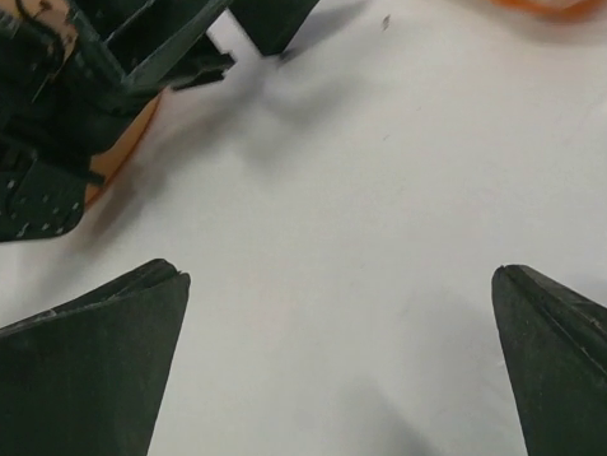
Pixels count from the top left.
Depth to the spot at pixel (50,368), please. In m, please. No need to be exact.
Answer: 0.09 metres.
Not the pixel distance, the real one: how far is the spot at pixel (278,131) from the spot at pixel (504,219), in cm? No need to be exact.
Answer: 18 centimetres.
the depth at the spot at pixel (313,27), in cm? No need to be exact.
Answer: 37 centimetres.
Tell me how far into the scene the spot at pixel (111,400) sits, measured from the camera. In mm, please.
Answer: 109 millimetres.
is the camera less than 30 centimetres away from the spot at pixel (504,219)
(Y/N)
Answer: Y.
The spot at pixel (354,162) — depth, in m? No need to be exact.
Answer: 0.26 metres.
